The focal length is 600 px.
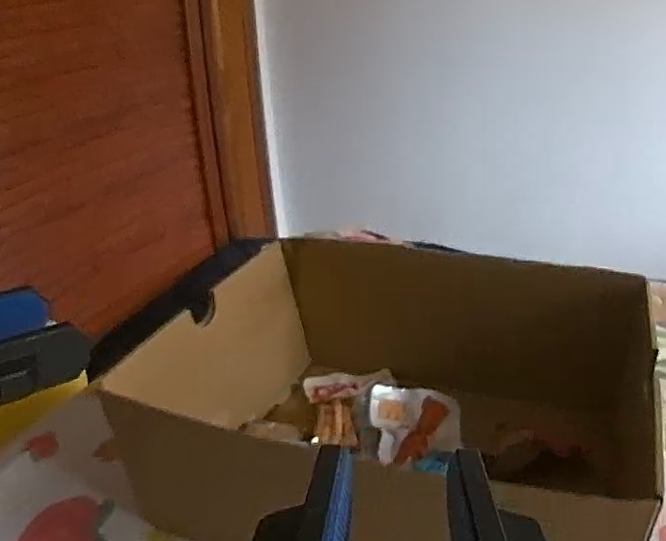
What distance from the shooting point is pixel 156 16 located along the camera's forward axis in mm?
1017

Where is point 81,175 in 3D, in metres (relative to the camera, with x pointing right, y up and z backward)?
(-0.426, 0.164, -0.935)

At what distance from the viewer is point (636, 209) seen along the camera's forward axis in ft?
5.74

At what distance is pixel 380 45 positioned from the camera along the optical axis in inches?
77.09

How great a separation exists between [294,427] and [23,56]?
0.73m

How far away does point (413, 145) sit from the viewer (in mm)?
2056

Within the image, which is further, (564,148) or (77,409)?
(564,148)

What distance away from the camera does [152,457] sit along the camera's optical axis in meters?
0.32

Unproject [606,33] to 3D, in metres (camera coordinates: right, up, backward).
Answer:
(0.813, 0.742, -1.579)

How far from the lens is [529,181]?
1.90 metres

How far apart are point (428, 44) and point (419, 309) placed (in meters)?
1.63

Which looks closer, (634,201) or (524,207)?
(634,201)

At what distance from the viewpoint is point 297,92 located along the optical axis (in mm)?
2184

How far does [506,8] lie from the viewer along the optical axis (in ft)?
5.58

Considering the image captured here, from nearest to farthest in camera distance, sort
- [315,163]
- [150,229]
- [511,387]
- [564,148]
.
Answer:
[511,387]
[150,229]
[564,148]
[315,163]

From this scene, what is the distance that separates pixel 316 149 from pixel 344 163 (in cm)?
12.6

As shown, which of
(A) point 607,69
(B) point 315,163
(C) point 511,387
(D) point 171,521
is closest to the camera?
(D) point 171,521

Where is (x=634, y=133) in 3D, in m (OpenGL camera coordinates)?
(0.931, 0.444, -1.660)

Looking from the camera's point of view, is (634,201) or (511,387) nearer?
(511,387)

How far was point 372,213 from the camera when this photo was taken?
7.372 feet

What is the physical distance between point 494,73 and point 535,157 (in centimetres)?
30.8

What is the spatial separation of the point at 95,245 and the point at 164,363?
0.69m

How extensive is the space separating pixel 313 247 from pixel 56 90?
629 mm
